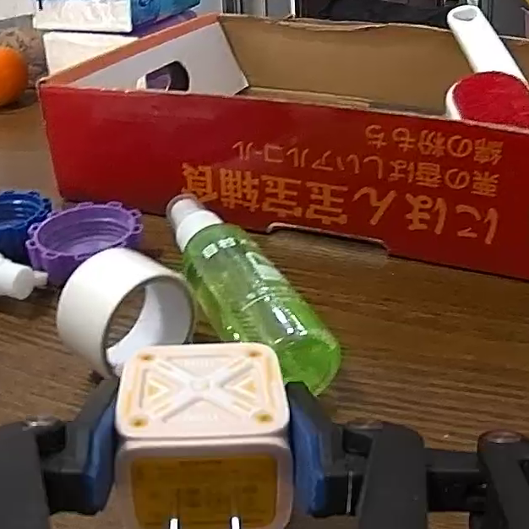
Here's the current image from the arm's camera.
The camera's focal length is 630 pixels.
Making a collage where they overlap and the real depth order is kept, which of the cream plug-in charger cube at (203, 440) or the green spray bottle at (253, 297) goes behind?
the green spray bottle
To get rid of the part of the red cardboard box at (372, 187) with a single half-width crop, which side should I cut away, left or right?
right
